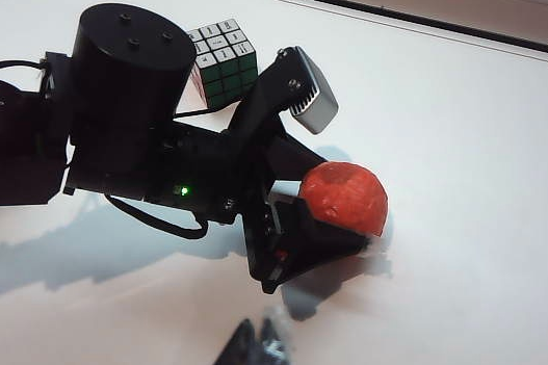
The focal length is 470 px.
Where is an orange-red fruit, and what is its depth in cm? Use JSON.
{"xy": [344, 194], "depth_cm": 33.3}
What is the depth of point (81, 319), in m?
0.348
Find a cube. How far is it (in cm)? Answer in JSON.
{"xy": [225, 72], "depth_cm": 44.9}
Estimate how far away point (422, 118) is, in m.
0.474
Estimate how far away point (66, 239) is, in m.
0.387
